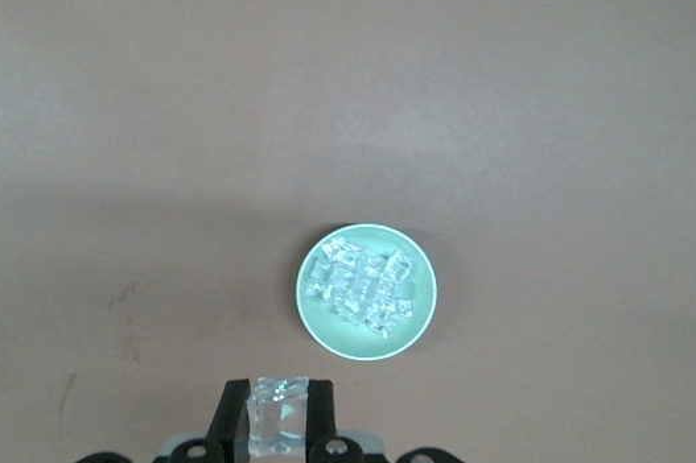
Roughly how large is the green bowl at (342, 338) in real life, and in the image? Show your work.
Actual size: about 13.6 cm
Opposite edges: (296, 292), (436, 292)
Size in the image = 436 - 296 = 140 px
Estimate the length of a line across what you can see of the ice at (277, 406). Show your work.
Actual size: about 2.1 cm
Opposite edges: (277, 378), (279, 453)
Size in the image = sqrt((279 - 277)^2 + (453 - 378)^2) = 75 px
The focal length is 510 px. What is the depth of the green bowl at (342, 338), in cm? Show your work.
Distance from the camera = focal length * actual size / size in the image = 510 * 13.6 / 140 = 49.5 cm
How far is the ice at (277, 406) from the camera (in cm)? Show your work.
Distance from the camera = focal length * actual size / size in the image = 510 * 2.1 / 75 = 14.3 cm
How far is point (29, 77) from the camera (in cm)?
53.5
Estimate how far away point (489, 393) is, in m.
0.549
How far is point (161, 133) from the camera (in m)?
0.535
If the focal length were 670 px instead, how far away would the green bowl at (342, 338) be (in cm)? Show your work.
Distance from the camera = focal length * actual size / size in the image = 670 * 13.6 / 140 = 65.1 cm
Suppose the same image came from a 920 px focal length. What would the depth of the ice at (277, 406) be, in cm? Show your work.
Distance from the camera = focal length * actual size / size in the image = 920 * 2.1 / 75 = 25.8 cm
